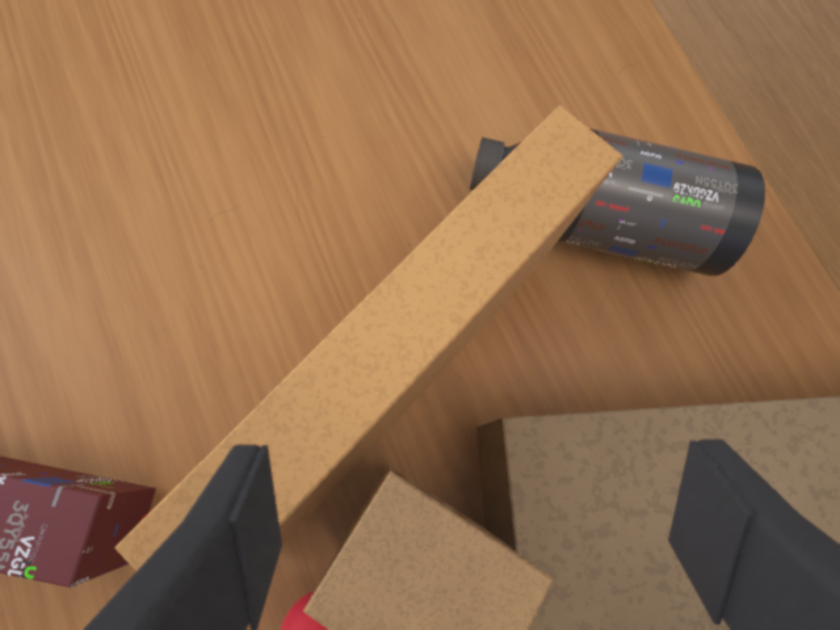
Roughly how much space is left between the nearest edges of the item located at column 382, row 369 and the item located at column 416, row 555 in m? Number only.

0.014

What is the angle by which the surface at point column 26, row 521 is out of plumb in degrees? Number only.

90

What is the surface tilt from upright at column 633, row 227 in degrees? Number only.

33

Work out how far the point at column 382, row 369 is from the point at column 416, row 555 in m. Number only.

0.058

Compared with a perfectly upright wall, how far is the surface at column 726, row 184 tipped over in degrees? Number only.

87

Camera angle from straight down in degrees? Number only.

15

